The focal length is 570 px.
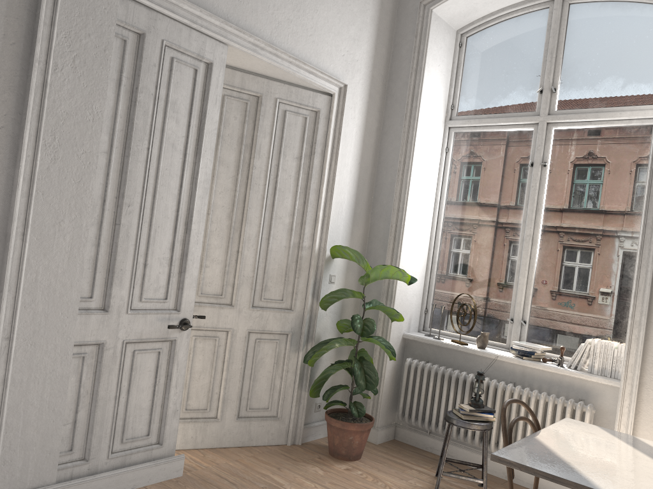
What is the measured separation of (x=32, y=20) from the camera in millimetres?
2732

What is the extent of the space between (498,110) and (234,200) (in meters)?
2.44

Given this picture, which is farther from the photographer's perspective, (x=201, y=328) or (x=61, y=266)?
(x=201, y=328)

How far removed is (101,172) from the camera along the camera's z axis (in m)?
3.12

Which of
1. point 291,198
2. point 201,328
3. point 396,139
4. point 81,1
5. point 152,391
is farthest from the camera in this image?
point 396,139

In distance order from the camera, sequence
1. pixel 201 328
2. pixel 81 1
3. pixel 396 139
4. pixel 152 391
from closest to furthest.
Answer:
pixel 81 1 → pixel 152 391 → pixel 201 328 → pixel 396 139

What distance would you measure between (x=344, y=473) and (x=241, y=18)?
3.23 m

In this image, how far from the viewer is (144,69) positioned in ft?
10.6

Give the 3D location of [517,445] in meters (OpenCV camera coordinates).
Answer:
(0.89, 0.92, 2.65)

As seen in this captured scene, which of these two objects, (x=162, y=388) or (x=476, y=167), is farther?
(x=476, y=167)

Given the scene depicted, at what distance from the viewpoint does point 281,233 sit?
4395 mm

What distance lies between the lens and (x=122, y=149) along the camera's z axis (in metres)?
3.20

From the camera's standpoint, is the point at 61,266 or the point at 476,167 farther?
the point at 476,167

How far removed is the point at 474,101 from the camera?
507cm

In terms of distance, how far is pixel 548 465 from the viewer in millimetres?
2423

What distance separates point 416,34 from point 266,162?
5.93ft

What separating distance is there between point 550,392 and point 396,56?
3078 millimetres

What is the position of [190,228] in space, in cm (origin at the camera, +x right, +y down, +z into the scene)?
(-86, -13, 359)

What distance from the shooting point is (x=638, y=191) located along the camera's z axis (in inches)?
164

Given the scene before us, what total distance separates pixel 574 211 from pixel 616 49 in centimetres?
127

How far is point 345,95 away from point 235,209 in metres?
1.30

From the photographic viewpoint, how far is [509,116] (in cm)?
483

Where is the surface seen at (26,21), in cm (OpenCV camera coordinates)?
(-144, -110, 271)
